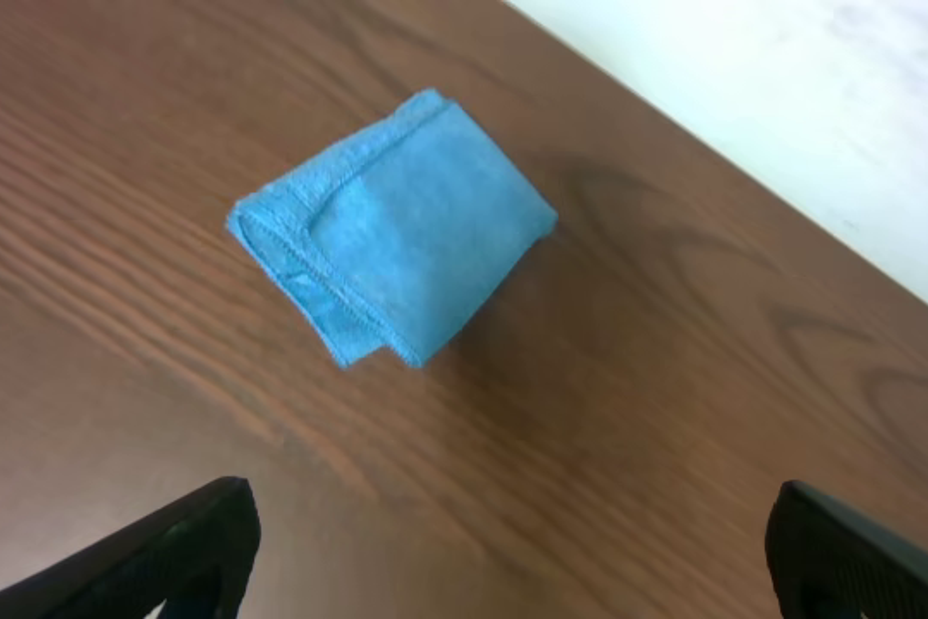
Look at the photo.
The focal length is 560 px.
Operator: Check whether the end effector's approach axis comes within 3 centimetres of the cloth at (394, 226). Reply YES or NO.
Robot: NO
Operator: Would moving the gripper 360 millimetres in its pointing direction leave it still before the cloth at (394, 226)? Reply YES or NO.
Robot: NO
